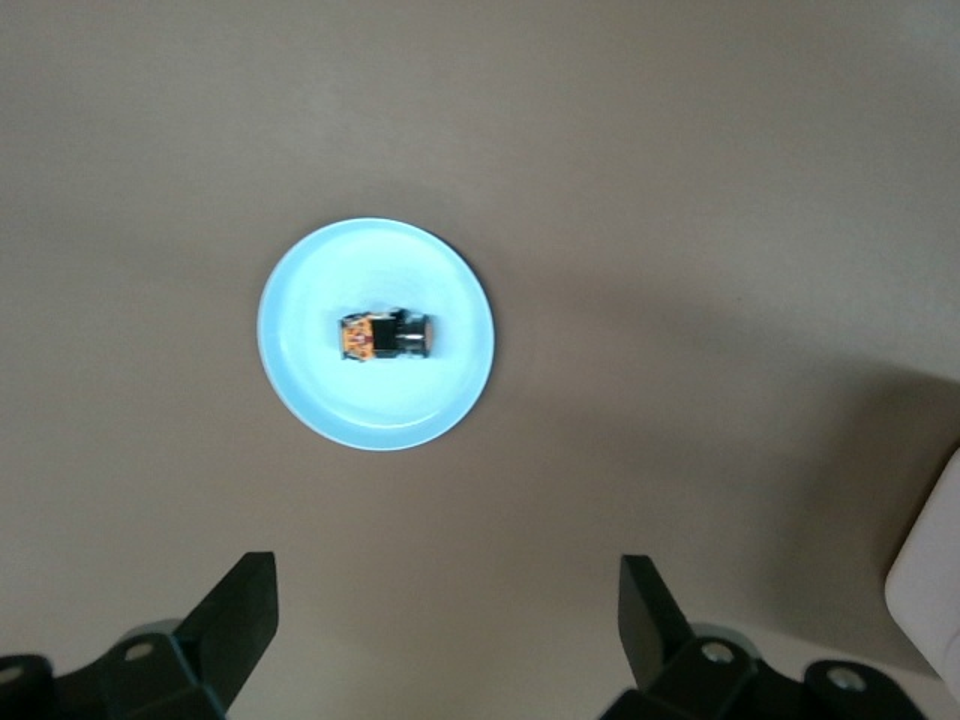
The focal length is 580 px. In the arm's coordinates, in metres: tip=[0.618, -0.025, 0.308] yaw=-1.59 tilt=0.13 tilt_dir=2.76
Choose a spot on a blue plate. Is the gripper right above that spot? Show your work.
Blue plate: at (365, 263)
Going straight down, the gripper lands at: (489, 364)
Gap right in the image ≈ -0.096 m
Gap up in the image ≈ 0.080 m
Image right, in the arm's axes = (cos(yaw), sin(yaw)) = (cos(-1.59), sin(-1.59)) = (-0.019, -1.000)
Image up, in the arm's axes = (-sin(yaw), cos(yaw)) = (1.000, -0.019)
Move = gap right × image right + gap up × image up = -0.096 × (-0.019, -1.000) + 0.080 × (1.000, -0.019) = (0.082, 0.094) m
New position = tip + move = (0.618, -0.025) + (0.082, 0.094) = (0.700, 0.069) m
Distance to move = √(0.082² + 0.094²) = 0.125 m
Lined up (within 0.02 m)? 0.125 ≥ 0.02, so no
